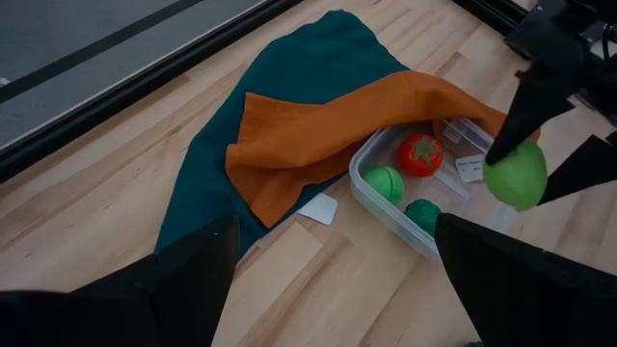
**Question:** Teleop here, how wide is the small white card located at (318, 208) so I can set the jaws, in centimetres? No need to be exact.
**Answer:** 3 centimetres

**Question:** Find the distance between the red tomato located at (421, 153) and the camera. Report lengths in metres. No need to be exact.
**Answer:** 0.37 metres

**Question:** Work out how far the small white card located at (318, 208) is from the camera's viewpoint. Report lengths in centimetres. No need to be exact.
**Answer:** 37 centimetres

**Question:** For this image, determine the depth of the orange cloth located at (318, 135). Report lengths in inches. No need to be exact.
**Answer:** 14 inches

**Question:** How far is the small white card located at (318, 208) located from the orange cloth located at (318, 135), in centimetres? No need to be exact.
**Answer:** 9 centimetres

